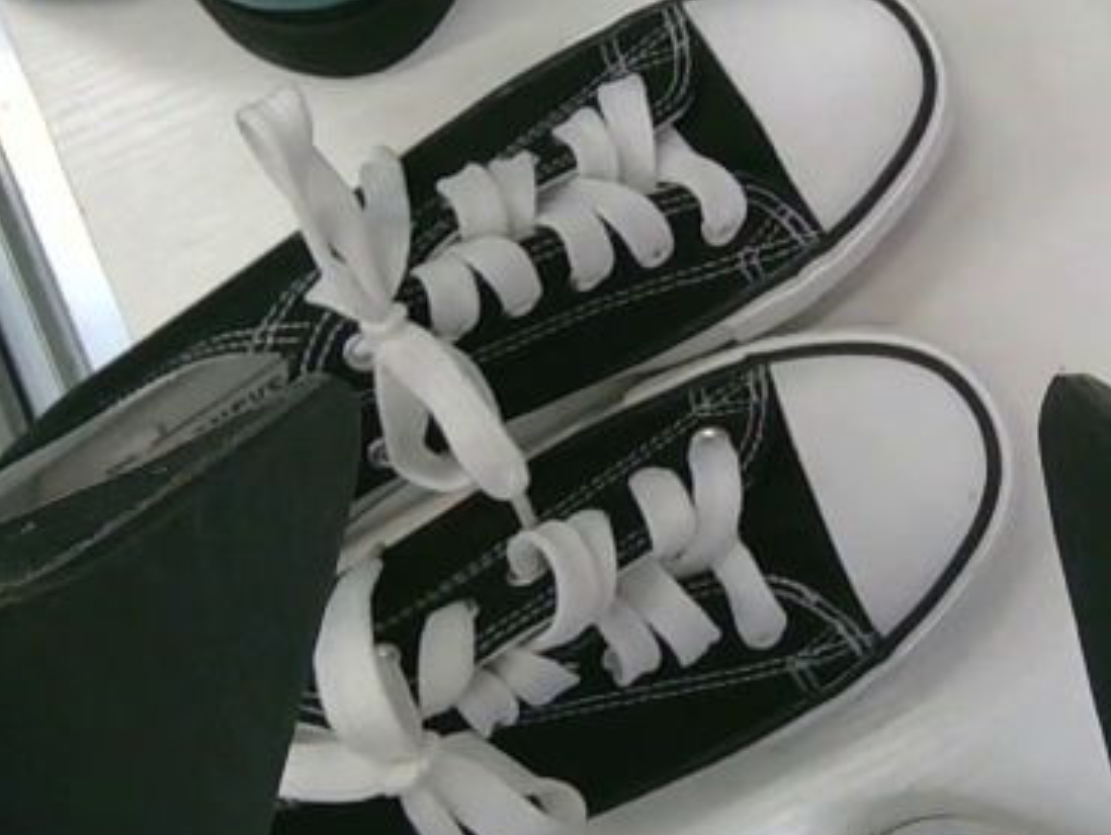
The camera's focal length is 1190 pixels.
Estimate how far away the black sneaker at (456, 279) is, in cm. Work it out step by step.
True size ≈ 19.7 cm
Endpoints: (106, 367), (937, 160)
Apparent size = sqrt((937 - 106)^2 + (367 - 160)^2) = 856 px
Depth = focal length * true size / apparent size = 1190 * 19.7 / 856 = 27.4 cm
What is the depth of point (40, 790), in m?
0.080
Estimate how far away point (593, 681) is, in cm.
24.5
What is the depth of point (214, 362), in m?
0.243
